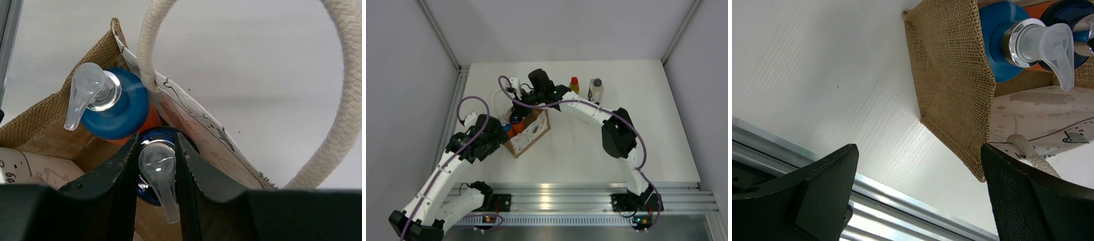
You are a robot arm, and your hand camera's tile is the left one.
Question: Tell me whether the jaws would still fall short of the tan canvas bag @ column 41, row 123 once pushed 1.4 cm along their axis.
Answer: Yep.

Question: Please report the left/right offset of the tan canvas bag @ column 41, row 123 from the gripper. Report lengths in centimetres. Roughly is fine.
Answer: Left by 9 cm.

